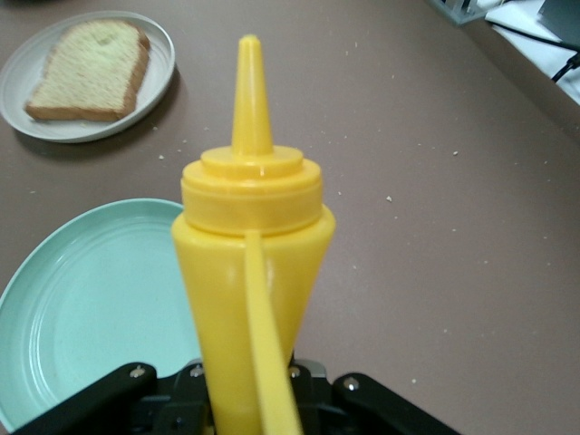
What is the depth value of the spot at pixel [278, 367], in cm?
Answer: 6.6 centimeters
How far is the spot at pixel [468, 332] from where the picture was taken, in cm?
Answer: 27.5 centimeters
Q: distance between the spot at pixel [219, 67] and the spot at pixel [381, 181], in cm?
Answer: 23.5 centimeters
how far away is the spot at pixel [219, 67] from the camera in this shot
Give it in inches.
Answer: 16.2 inches
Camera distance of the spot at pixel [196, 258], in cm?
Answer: 8.7 centimeters
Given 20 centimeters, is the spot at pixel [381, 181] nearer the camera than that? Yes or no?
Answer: no
